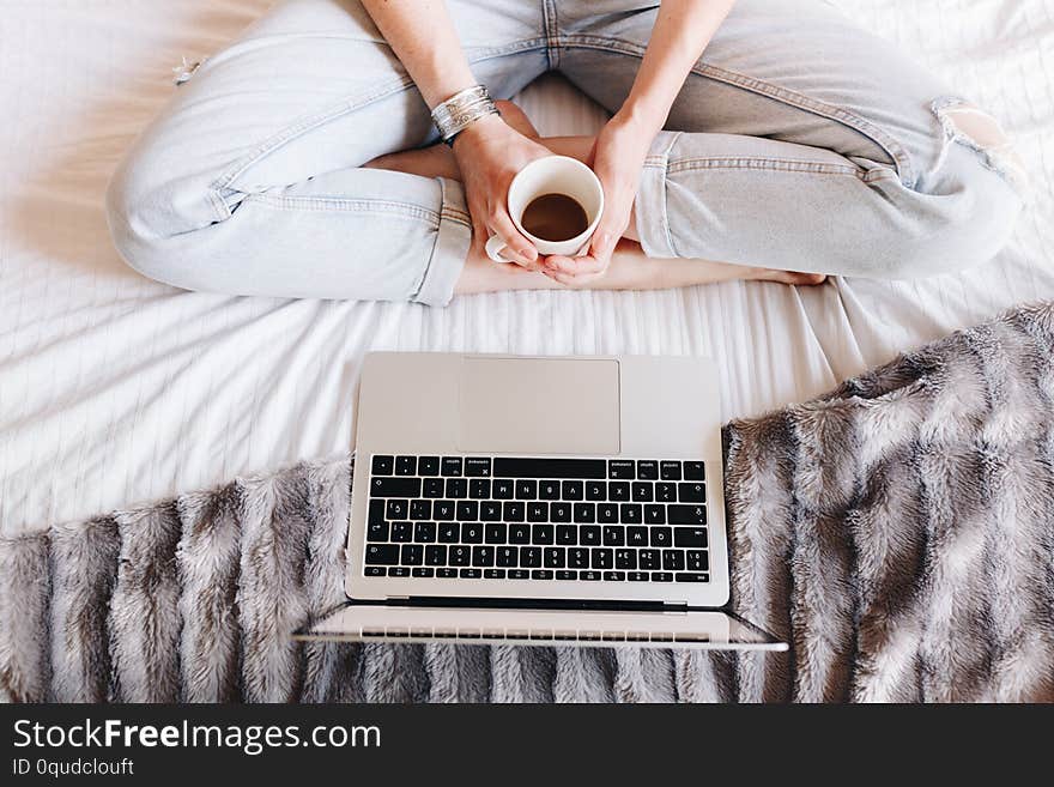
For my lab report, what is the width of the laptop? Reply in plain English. Roughly 309 mm.
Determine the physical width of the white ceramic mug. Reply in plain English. About 106 mm, judging by the image.
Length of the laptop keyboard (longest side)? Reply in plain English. My estimate is 279 mm.
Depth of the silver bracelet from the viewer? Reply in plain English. Estimated at 993 mm.
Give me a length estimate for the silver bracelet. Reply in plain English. Best guess, 54 mm.
